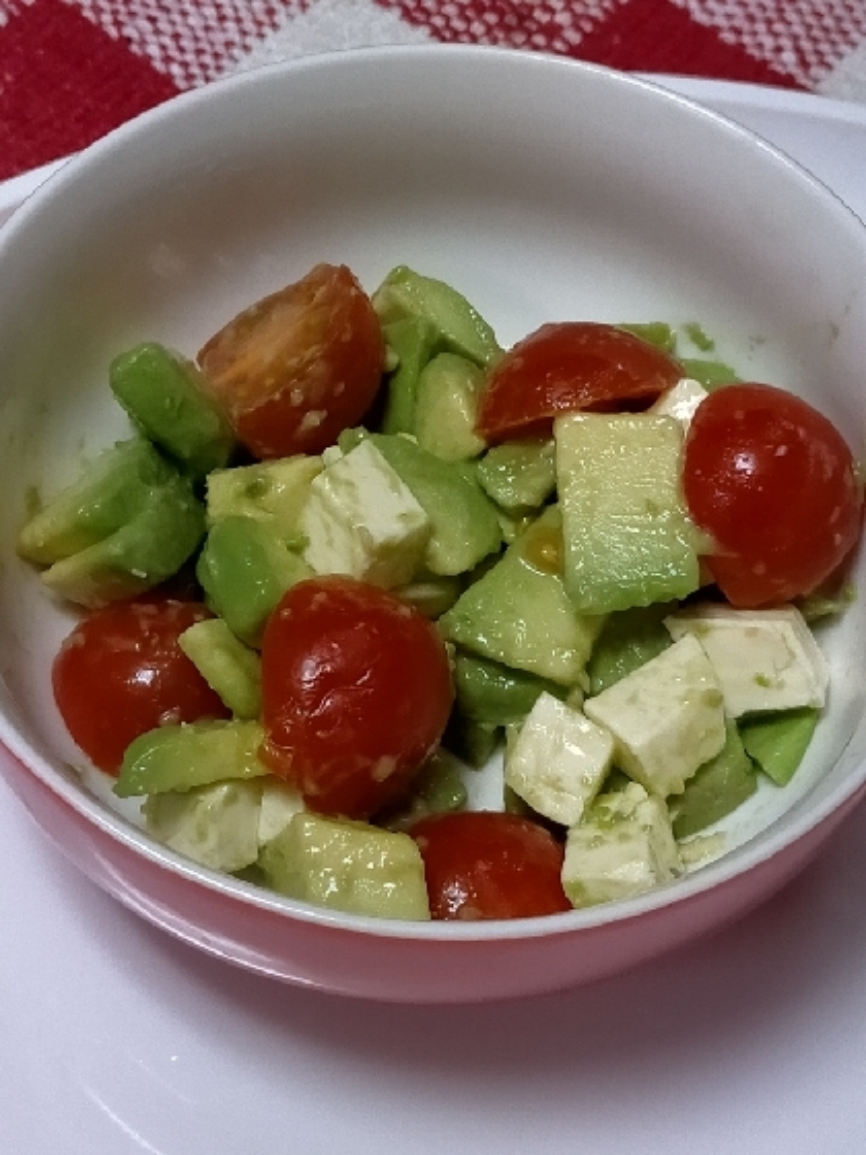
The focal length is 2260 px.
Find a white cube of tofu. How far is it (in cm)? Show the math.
Location: (664, 716)
Endpoints: (642, 782), (691, 636)
Apparent size = √((691 - 642)² + (782 - 636)²) = 154 px
Physical size ≈ 1.8 cm
Depth = focal length · physical size / apparent size = 2260 · 1.8 / 154 = 26.4 cm
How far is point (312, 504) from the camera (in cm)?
27.9
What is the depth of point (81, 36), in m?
0.358
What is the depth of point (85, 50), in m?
0.356
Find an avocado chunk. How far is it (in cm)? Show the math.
Location: (623, 510)
Endpoints: (611, 415), (636, 605)
Apparent size = √((636 - 611)² + (605 - 415)²) = 192 px
Physical size ≈ 2.3 cm
Depth = focal length · physical size / apparent size = 2260 · 2.3 / 192 = 27.1 cm
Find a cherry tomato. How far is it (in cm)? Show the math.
Location: (351, 694)
Endpoints: (345, 578), (357, 817)
Apparent size = √((357 - 345)² + (817 - 578)²) = 239 px
Physical size ≈ 2.8 cm
Depth = focal length · physical size / apparent size = 2260 · 2.8 / 239 = 26.5 cm
